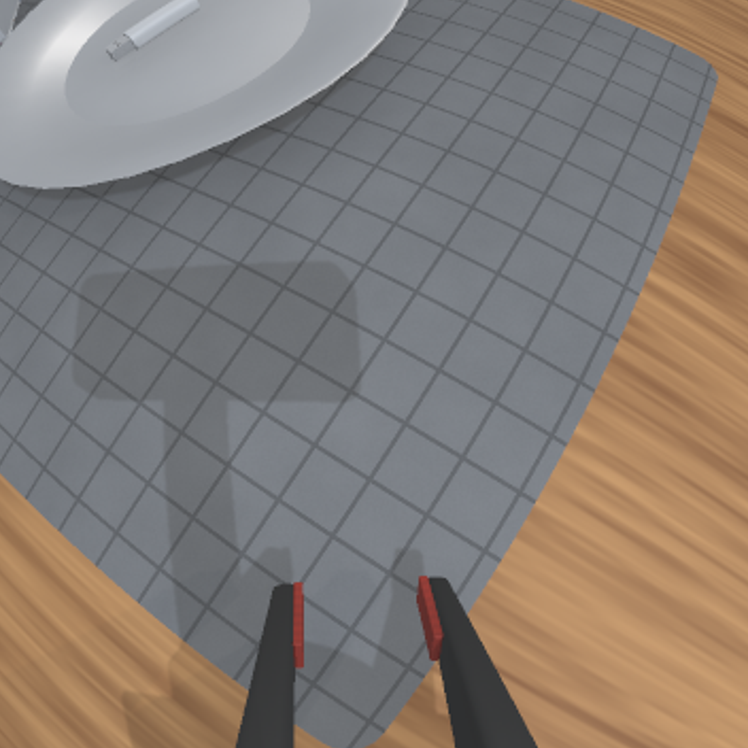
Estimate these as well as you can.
- the plug up/down offset (gripper frame): 17 centimetres up
- distance, fingertips to the plate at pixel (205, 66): 22 centimetres
- the spot at pixel (568, 351) from gripper fingertips: 9 centimetres
- lateral gap from the fingertips to the plug: 9 centimetres to the left
- the plug camera range: 22 centimetres
